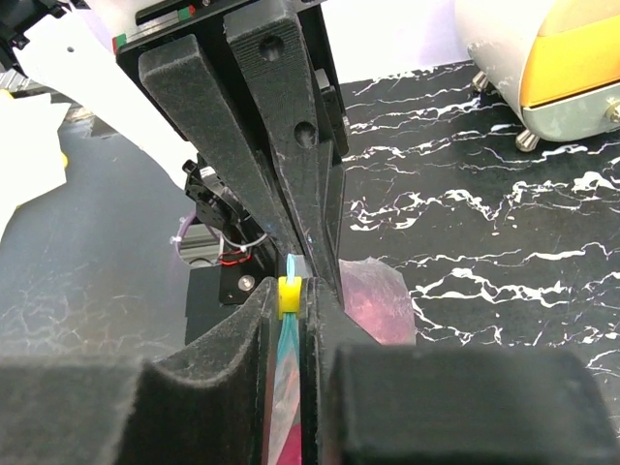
The depth at the point at (x=367, y=61) is 27 inches.
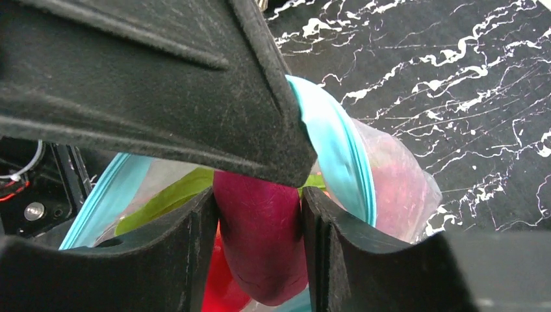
The depth at the point at (x=251, y=203) is 5 inches.
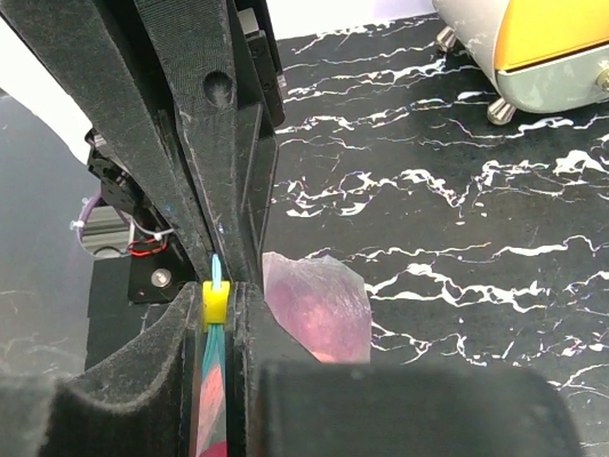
The depth at the point at (x=534, y=251) is 18 inches.
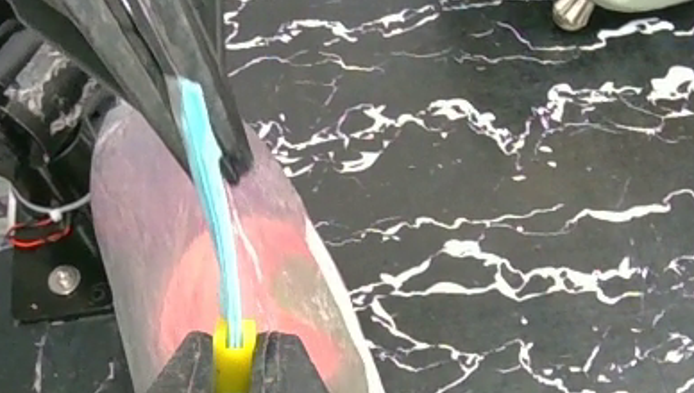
The depth at the point at (x=396, y=131) is 21 inches.
